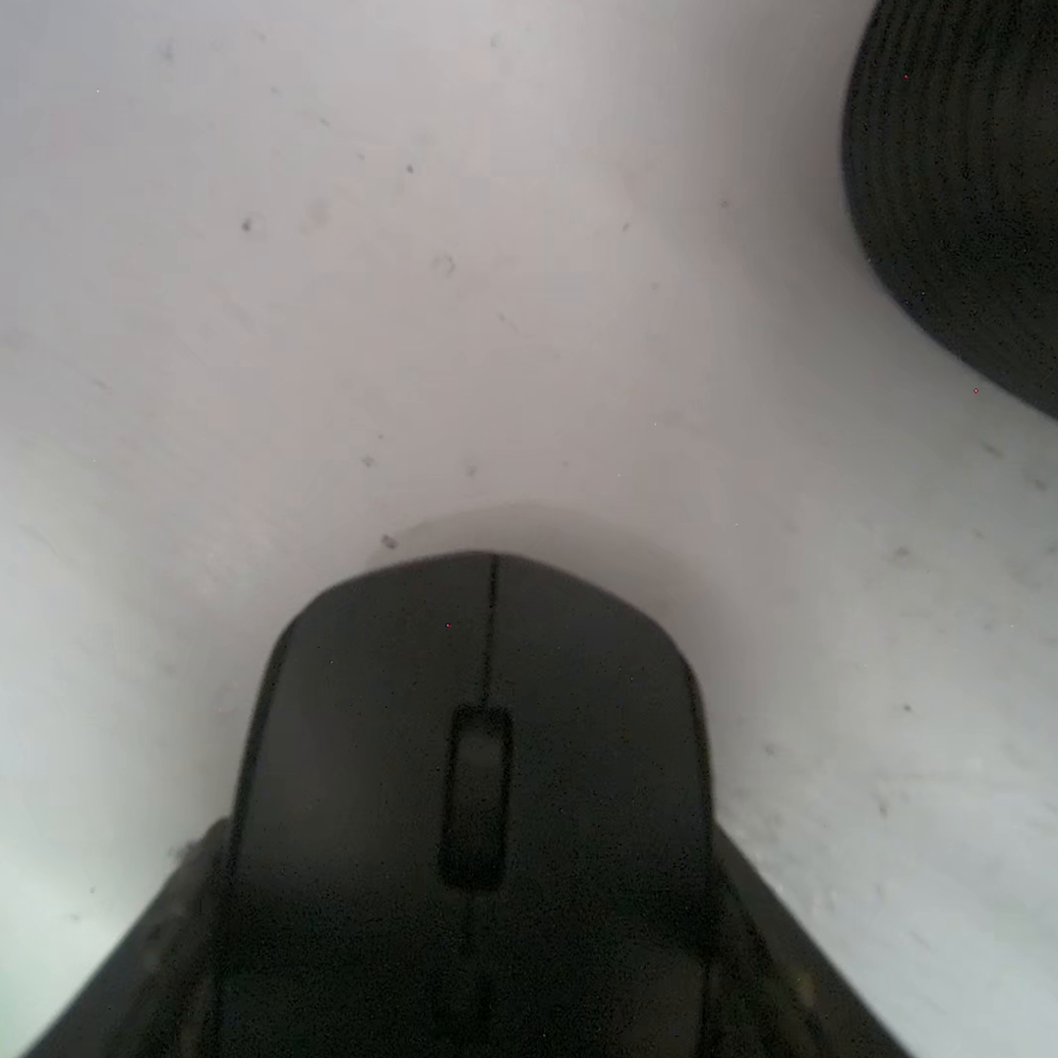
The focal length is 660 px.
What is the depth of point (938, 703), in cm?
8.4
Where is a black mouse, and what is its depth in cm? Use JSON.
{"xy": [469, 915], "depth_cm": 6.7}
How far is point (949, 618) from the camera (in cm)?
8.3
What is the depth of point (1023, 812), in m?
0.085
